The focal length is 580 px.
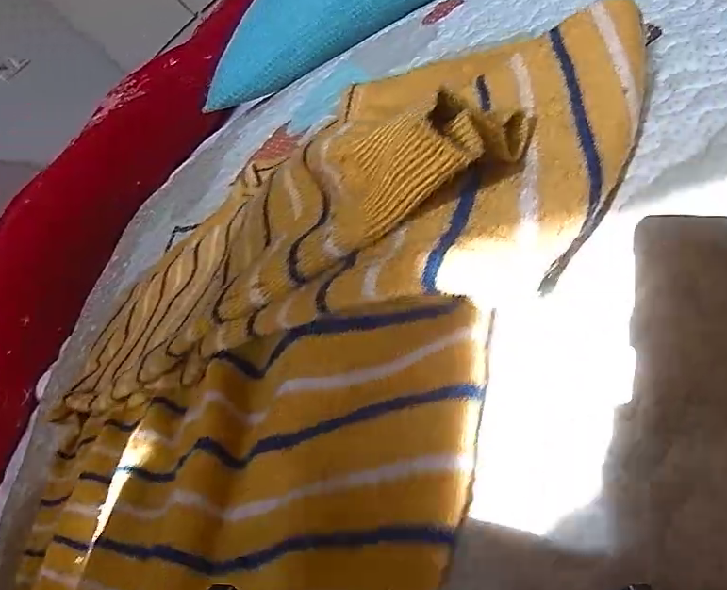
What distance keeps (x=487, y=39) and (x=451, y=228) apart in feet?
0.835

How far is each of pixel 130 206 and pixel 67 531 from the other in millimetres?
579

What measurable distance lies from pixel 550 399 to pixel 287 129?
42.6 cm

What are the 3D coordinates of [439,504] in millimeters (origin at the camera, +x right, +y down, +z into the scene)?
(19, 52, 137)

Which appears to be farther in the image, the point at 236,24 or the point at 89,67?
the point at 89,67

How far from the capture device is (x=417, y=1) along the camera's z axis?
1.711ft

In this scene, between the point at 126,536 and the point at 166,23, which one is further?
the point at 166,23

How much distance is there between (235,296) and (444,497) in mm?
120

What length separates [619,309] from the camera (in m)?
0.146

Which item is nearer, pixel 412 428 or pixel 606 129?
pixel 412 428

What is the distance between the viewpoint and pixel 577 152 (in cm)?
17.6

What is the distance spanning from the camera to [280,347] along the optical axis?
8.51 inches

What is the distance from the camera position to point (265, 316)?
20.9 cm

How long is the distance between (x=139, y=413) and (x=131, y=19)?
2.346m

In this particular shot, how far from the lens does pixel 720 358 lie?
0.380 ft

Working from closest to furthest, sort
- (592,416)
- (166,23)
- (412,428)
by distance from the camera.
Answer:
(592,416) < (412,428) < (166,23)

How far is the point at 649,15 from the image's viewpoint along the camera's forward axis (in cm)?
25.4

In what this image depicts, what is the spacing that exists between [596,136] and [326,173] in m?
0.093

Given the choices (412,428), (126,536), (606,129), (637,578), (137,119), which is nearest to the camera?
(637,578)

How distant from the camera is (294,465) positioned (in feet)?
0.584

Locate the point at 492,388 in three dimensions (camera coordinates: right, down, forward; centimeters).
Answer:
(3.6, 2.6, 15.8)

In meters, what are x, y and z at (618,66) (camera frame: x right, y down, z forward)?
(0.089, -0.090, 0.189)

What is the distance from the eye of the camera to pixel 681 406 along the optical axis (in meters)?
0.115
